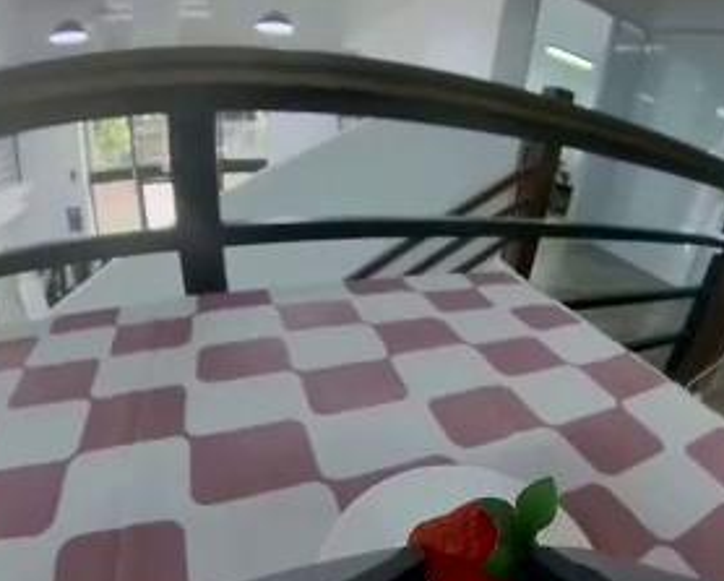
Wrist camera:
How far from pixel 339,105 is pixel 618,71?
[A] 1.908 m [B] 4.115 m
B
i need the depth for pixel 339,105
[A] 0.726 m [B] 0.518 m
B
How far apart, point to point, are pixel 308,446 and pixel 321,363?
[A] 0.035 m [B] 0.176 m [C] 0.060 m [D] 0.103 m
D
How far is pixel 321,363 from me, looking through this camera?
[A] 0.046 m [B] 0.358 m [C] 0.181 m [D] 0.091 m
B
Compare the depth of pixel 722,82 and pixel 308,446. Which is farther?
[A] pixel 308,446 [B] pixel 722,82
B
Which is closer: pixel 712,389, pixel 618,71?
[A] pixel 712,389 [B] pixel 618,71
A
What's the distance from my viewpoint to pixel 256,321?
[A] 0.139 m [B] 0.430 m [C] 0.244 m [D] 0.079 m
B
